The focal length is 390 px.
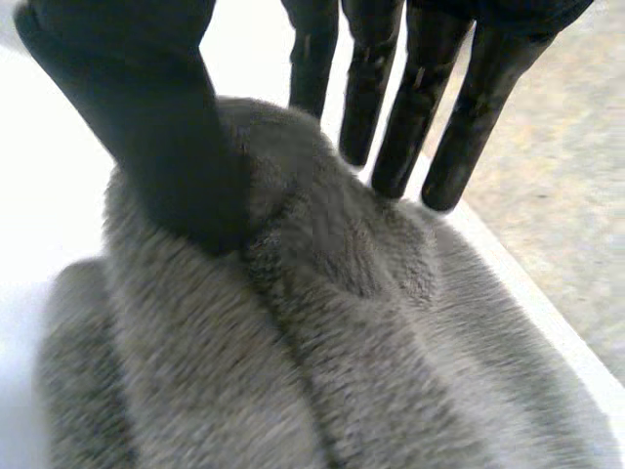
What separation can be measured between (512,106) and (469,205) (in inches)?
7.46

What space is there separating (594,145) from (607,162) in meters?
0.035

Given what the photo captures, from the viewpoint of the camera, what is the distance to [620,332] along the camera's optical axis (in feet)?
1.686

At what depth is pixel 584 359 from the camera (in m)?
0.480

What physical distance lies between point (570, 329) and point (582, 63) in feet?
1.384

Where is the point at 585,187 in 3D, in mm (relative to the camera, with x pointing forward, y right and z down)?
(576, 418, -67)

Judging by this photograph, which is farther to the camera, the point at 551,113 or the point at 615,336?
the point at 551,113

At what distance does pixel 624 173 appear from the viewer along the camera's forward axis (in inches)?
21.42

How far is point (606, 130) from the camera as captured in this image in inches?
22.40

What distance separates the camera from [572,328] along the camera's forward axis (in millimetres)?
553

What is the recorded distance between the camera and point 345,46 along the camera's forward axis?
0.696m

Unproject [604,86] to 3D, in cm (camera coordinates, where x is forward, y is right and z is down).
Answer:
(58.2, 45.2, -22.1)

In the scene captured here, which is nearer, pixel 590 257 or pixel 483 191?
pixel 590 257

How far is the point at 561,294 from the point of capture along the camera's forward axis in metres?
0.573

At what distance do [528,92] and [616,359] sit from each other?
44.4 cm

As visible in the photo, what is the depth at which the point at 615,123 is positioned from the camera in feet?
1.845

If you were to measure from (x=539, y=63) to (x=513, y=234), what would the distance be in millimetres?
304

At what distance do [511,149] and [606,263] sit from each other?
24.1 cm

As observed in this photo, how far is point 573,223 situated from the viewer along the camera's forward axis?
579 mm

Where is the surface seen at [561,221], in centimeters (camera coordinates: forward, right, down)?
(59.1, 39.1, -1.5)
